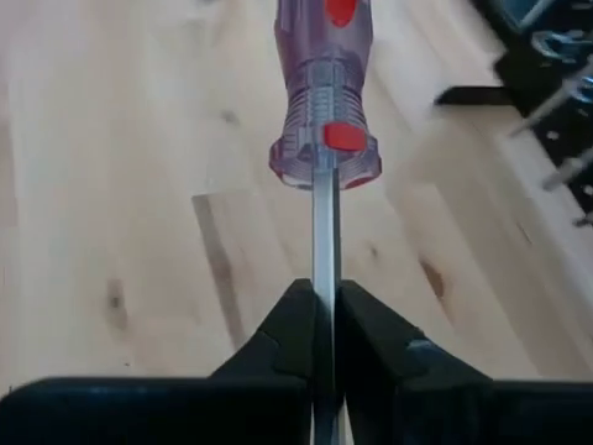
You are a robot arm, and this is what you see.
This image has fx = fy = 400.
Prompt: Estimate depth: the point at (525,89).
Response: 32.8 cm or so.

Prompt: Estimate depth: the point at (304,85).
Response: 10.1 cm or so.

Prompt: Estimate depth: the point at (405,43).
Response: 37.8 cm or so.

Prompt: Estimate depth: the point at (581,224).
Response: 28.1 cm or so.

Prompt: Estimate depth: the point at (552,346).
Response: 25.8 cm or so.

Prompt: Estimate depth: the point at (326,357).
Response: 8.9 cm or so.

